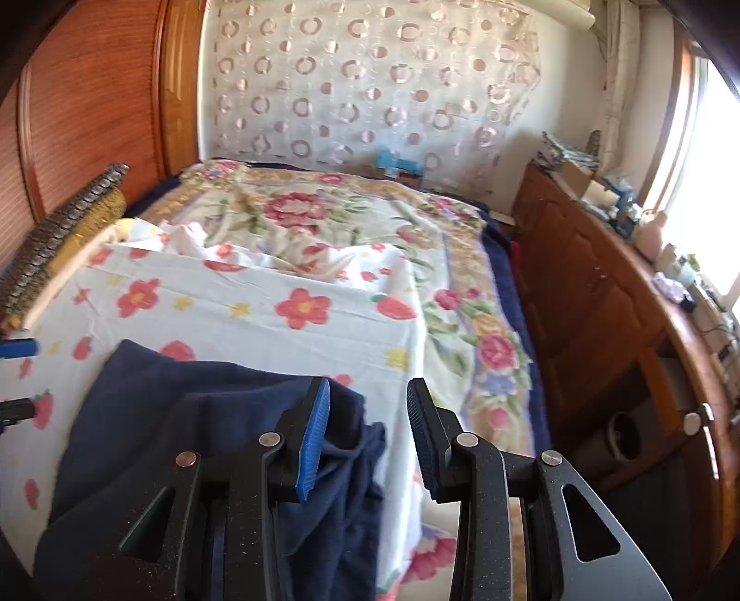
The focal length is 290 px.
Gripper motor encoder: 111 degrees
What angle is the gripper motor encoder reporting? The gripper motor encoder reads 111 degrees.
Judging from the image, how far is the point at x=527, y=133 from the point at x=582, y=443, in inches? 70.5
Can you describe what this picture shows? A black gripper with blue pads is held over a dark blue cloth on a bed with flowery covers, with a cluttered wooden cabinet by a bright window on the right.
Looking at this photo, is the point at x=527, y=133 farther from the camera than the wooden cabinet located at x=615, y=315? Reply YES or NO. YES
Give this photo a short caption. Gripper over a dark blue cloth on a bed
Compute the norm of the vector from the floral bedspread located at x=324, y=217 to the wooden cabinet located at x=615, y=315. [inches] 45.0
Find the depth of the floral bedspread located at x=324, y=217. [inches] 37.1
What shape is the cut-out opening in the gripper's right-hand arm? Roughly triangular
